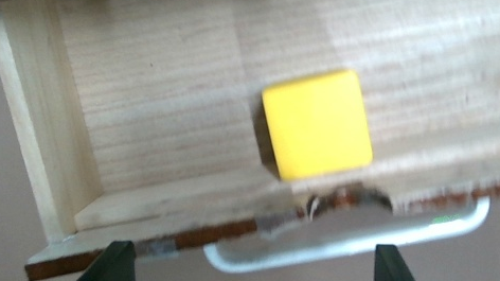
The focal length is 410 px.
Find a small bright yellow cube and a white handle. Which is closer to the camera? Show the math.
Small bright yellow cube: at (317, 121), depth ≈ 21.0 cm
White handle: at (227, 256), depth ≈ 24.0 cm
Depths: 21.0 < 24.0
Answer: small bright yellow cube
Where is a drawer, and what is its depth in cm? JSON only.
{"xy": [471, 15], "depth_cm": 24.8}
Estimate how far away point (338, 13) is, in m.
0.249
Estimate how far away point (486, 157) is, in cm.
21.6
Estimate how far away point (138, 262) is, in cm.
39.3
